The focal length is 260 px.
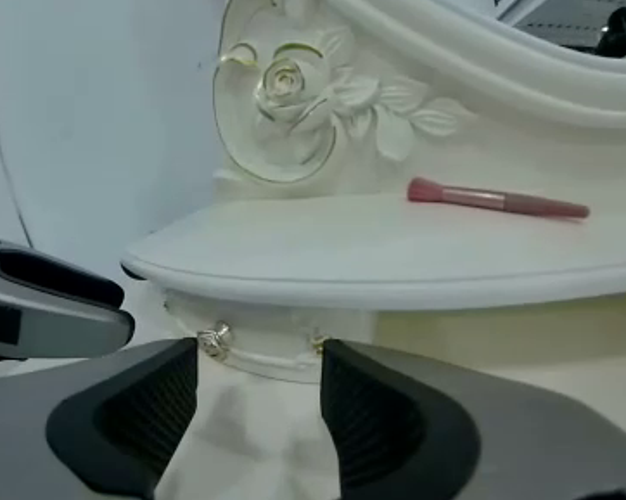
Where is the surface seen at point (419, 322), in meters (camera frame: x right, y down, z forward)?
(0.085, 0.058, 0.207)

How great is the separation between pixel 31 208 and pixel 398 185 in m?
1.08

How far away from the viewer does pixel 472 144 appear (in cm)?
17.6

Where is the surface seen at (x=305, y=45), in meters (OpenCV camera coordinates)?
(0.000, -0.152, 0.162)

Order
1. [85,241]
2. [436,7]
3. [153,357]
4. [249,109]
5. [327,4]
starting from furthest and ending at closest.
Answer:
[85,241]
[249,109]
[327,4]
[436,7]
[153,357]

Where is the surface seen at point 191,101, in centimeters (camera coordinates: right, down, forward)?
(-14.1, -17.6, 25.6)

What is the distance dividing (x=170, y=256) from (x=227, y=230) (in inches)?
1.89

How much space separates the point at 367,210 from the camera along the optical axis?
0.618 feet

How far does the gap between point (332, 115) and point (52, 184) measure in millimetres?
726

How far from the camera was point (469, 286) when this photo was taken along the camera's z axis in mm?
101

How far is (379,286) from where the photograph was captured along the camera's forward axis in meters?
0.11

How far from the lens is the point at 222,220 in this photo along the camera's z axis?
213mm

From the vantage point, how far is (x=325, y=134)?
7.81 inches

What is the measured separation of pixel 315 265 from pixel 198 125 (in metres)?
0.25

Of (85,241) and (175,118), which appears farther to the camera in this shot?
(85,241)

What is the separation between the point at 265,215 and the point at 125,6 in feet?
1.21

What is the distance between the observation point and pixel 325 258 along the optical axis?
0.13 m

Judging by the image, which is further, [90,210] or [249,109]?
[90,210]

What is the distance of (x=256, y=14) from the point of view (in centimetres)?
16.5

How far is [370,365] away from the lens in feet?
0.26

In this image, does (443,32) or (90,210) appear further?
(90,210)

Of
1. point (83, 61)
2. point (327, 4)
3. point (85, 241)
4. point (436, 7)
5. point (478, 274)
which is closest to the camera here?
point (478, 274)

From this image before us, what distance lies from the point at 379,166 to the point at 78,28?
0.54m
